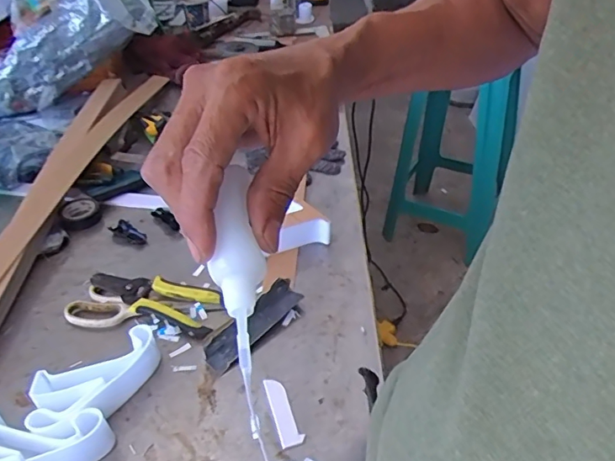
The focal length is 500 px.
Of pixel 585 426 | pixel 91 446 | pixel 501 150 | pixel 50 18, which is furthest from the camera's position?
pixel 501 150

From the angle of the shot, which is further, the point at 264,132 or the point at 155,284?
the point at 155,284

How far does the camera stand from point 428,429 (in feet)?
0.822

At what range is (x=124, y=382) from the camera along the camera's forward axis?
493 millimetres

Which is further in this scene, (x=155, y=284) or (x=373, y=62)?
(x=155, y=284)

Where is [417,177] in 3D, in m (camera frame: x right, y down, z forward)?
(0.443, -0.211, 2.034)

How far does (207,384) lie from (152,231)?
289 mm

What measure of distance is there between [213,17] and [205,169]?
131.3cm

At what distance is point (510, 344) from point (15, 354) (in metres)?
0.545

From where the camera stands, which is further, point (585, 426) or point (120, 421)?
point (120, 421)

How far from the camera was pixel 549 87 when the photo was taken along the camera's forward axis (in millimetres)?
218

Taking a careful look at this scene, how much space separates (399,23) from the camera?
0.344 meters

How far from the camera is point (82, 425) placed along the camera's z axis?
0.446 meters

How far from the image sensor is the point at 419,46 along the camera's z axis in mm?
354

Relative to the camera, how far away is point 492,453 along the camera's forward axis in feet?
0.720

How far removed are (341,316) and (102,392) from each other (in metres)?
0.269

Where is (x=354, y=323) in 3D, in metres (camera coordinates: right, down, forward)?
(0.055, 0.109, 0.587)

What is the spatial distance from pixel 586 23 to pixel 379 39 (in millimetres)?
147

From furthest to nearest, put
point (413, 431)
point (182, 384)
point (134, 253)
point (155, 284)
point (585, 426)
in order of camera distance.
point (134, 253) > point (155, 284) > point (182, 384) > point (413, 431) > point (585, 426)

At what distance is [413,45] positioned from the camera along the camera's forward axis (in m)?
0.351

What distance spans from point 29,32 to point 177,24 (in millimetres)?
553

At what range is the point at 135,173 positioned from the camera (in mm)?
825

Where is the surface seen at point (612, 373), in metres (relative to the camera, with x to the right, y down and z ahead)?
(0.113, 0.053, 0.188)
